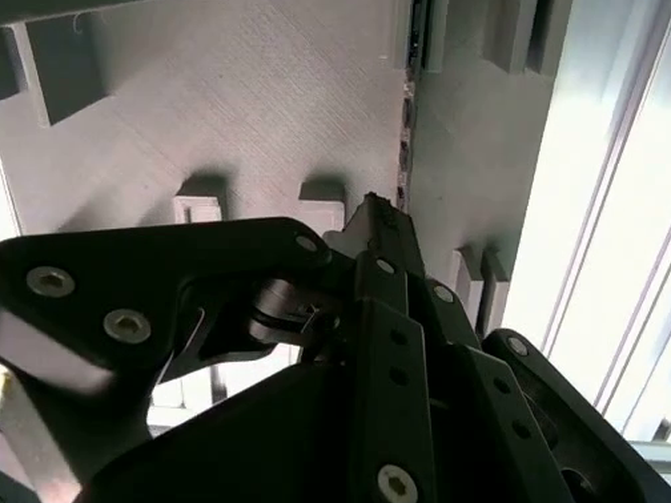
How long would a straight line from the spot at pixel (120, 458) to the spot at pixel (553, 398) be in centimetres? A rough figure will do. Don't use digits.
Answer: nine centimetres
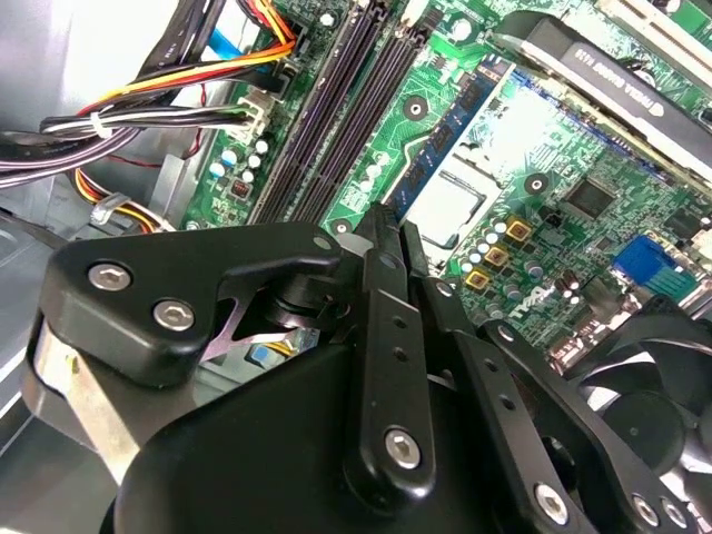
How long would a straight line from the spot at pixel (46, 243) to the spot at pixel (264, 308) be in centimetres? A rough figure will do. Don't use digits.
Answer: thirteen centimetres
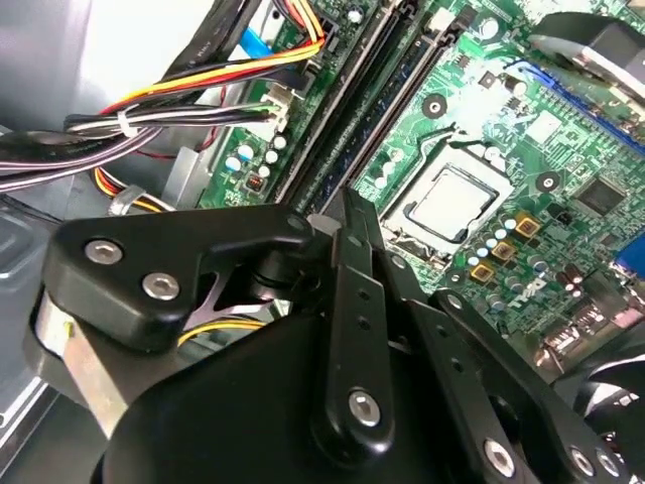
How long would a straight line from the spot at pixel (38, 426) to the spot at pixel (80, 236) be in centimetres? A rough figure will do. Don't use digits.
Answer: nineteen centimetres
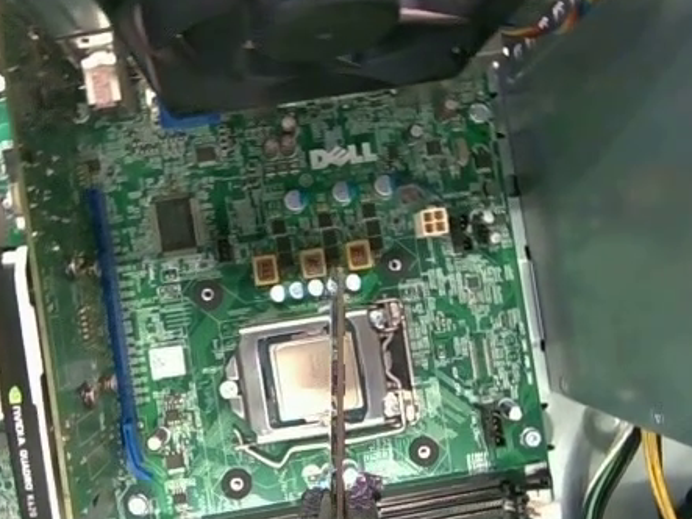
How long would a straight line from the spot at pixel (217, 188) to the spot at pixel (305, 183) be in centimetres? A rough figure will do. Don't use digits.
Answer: three centimetres
